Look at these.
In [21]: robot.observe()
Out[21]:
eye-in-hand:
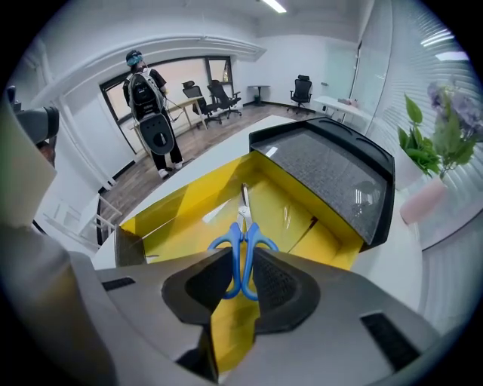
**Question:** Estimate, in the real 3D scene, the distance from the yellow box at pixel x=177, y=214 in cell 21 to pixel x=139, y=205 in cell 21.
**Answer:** 119 millimeters.

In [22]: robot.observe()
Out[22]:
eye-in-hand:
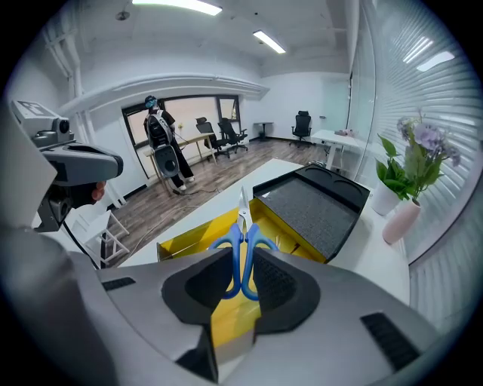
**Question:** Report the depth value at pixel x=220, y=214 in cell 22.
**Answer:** 312 millimeters.

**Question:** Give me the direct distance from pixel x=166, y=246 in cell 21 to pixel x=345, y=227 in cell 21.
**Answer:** 230 millimeters.

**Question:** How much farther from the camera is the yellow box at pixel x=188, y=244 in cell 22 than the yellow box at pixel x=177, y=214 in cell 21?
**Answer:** 62 millimeters.

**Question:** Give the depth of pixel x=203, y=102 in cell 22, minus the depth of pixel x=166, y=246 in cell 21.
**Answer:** 2583 millimeters.

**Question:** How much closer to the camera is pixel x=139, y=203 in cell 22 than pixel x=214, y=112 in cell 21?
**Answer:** 791 millimeters.

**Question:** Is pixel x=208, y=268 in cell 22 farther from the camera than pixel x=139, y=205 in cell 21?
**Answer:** Nope.

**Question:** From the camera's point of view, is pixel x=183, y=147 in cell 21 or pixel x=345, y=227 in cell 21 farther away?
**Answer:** Pixel x=183, y=147 in cell 21.

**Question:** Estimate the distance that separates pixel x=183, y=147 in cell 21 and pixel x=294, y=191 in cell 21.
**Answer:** 2403 millimeters.

